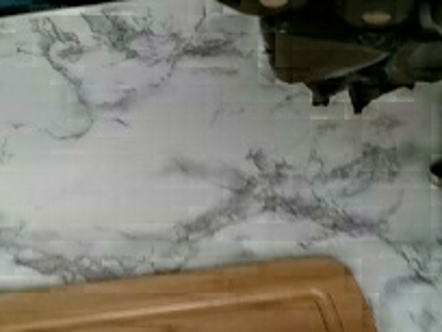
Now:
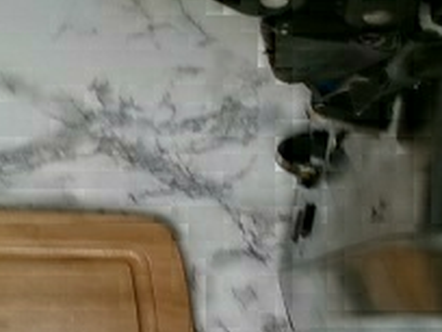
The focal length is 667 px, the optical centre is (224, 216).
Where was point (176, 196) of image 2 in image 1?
[340, 237]
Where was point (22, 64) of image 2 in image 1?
[190, 148]
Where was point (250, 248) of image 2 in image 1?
[417, 274]
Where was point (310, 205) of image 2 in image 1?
out of view
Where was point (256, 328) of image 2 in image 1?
out of view
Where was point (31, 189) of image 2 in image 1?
[216, 252]
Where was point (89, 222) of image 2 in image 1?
[274, 270]
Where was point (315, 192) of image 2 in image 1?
out of view
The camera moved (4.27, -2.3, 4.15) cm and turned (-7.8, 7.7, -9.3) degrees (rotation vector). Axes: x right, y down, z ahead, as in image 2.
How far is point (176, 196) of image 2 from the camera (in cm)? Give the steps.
Same point in image 1: (340, 237)
Lens distortion: small
Corrected for the turn = (340, 237) rotated by (7.8, -7.7, 9.3) degrees = (252, 158)
Disparity in x = 252 - 176 = 76 px
Pixels from centre = 252 - 224 = 28 px
Depth = (focal length * move right - pixels from centre * move ahead) / disparity = (667 * 4.27 - 28 * 4.15) / 76 = (2848.09 - 116.2) / 76 = 2731.89 / 76 = 35.9 cm
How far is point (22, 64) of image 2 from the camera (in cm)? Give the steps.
Same point in image 1: (190, 148)
Lens distortion: small
Corrected for the turn = (190, 148) rotated by (7.8, -7.7, 9.3) degrees = (117, 41)
Disparity in x = 117 - 22 = 95 px
Pixels from centre = 117 - 224 = -107 px
Depth = (focal length * move right - pixels from centre * move ahead) / disparity = (667 * 4.27 - (-107) * 4.15) / 95 = (2848.09 - (-444.05)) / 95 = 3292.14 / 95 = 34.7 cm
